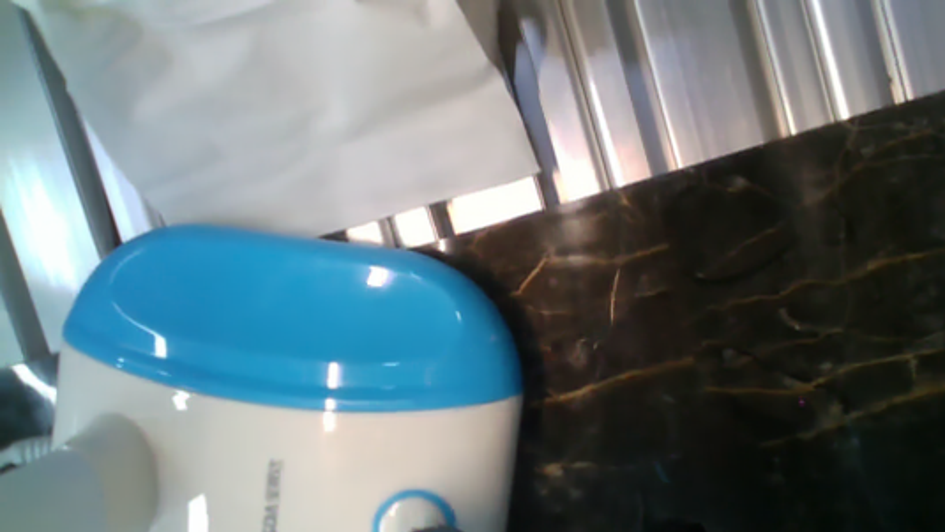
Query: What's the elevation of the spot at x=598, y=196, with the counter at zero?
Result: 0.0 cm
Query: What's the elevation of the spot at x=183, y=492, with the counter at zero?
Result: 3.4 cm
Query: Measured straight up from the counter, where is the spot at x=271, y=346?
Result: 2.9 cm
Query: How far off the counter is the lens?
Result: 27.9 cm
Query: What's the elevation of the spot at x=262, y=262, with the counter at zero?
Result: 2.1 cm
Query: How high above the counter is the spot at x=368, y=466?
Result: 3.2 cm
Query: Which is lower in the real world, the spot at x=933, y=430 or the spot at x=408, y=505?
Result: the spot at x=933, y=430
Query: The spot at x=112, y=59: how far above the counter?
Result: 4.2 cm
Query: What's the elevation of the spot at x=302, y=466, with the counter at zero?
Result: 3.3 cm
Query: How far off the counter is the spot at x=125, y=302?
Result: 2.7 cm
